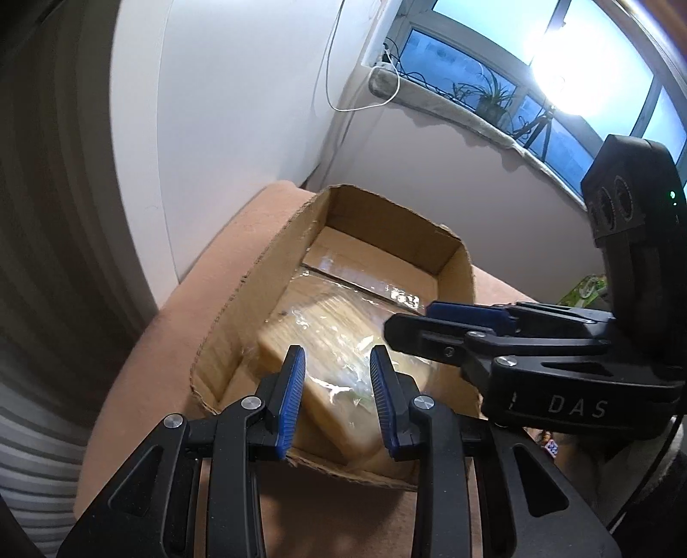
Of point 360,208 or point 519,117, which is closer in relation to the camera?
point 360,208

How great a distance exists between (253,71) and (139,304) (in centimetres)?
23.3

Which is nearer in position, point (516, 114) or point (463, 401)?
point (463, 401)

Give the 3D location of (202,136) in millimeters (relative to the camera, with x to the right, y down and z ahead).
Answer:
(-108, -119, 167)

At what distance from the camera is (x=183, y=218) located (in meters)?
0.20

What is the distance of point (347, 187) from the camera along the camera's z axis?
11.07 inches

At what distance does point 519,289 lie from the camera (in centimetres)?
87.3

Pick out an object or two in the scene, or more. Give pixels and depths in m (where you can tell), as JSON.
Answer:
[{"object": "open cardboard box", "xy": [386, 215], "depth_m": 0.292}, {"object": "green packet", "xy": [588, 292]}]

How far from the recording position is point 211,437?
0.208 feet

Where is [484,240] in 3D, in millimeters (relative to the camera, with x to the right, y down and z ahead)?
(484, -150, 775)

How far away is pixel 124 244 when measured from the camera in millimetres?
131

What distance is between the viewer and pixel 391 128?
61.5 cm

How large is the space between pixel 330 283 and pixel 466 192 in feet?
2.08

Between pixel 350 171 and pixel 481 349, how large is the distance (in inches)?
29.39

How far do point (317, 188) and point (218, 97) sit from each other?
2.188 ft

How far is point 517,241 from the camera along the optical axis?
73.9 cm

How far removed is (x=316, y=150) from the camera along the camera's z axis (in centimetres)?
59.6
